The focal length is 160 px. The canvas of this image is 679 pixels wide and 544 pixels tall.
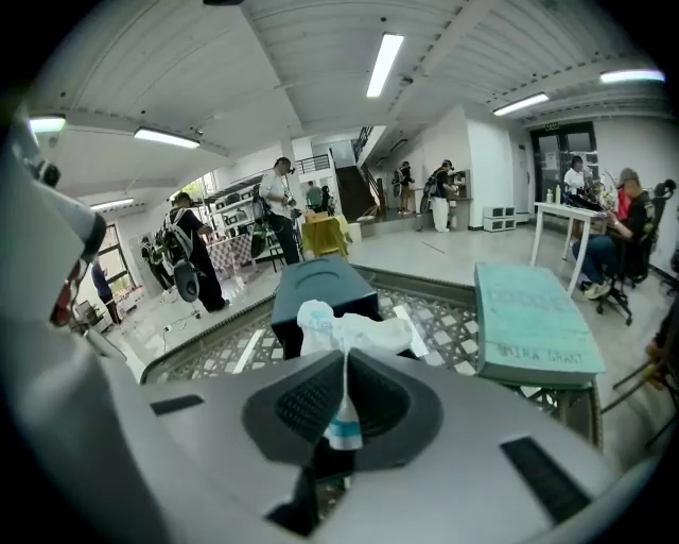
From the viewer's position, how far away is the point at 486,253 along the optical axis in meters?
1.867

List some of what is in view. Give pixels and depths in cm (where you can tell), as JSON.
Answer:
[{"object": "lattice table", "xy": [446, 320], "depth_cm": 24.4}, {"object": "dark box", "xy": [319, 290], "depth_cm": 25.3}, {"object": "flat teal box", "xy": [536, 318]}]

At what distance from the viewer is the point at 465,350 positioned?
0.185 meters

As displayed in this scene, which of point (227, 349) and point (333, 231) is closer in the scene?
point (227, 349)

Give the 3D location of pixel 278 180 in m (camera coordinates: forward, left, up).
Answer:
(1.734, 0.791, 1.129)

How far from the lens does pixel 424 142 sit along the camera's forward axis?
350.5 cm

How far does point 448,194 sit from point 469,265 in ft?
6.981

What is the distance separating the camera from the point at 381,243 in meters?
3.158

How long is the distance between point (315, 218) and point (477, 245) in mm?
2584

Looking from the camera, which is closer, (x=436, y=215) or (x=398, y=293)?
(x=398, y=293)

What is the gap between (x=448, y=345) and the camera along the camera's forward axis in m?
0.202

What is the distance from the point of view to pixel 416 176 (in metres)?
4.401

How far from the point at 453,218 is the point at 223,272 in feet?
17.302

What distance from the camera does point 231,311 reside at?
171.6 centimetres

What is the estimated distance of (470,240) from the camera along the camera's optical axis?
2438 millimetres

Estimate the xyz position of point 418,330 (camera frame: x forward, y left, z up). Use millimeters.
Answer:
(245, -126, -98)

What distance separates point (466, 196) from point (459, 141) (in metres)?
1.235

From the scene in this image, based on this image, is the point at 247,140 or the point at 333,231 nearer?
the point at 333,231
